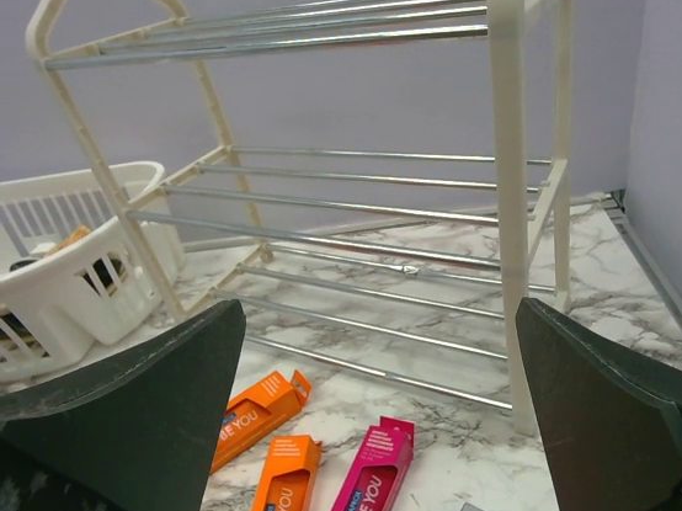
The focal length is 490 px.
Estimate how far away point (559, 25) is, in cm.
38.6
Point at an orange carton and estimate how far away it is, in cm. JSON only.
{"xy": [261, 409], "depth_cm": 49.3}
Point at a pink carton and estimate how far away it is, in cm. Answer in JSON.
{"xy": [371, 489], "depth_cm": 39.8}
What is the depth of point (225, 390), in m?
0.14
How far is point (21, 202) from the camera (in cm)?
78.9
